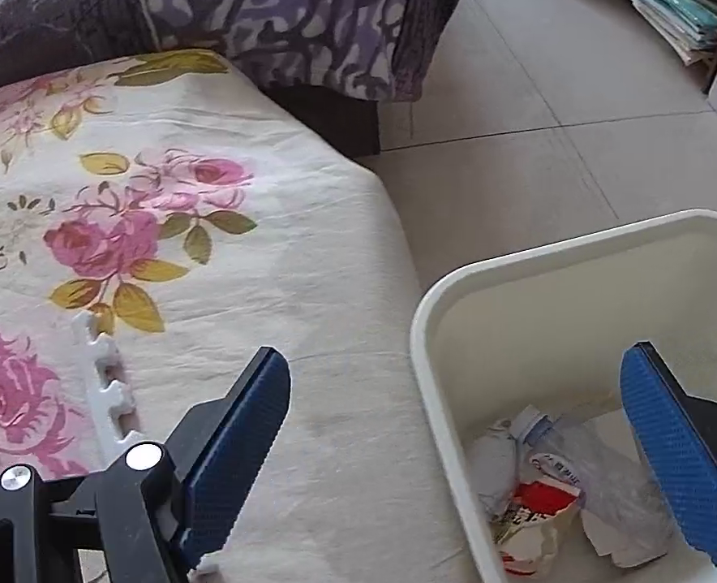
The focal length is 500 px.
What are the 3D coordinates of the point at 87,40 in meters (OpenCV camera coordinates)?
(-0.303, -0.246, 0.426)

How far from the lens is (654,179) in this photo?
0.61 m

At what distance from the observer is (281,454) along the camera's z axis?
0.702ft

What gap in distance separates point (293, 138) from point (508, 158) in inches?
15.79

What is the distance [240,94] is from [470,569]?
15.03 inches

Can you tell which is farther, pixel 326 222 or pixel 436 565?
pixel 326 222

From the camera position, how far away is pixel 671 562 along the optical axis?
0.34m

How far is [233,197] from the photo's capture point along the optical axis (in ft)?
0.96

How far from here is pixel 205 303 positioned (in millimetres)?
257

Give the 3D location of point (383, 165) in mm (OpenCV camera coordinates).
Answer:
(32, -170, 664)

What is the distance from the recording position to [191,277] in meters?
0.27

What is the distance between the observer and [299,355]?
23.8cm

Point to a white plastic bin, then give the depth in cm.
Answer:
[682,295], 29.2 cm

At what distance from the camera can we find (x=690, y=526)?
66 mm

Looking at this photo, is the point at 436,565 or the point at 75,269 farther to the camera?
the point at 75,269

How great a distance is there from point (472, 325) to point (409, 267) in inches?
1.86

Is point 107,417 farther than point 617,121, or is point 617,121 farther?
point 617,121

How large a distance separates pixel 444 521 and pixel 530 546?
0.724ft
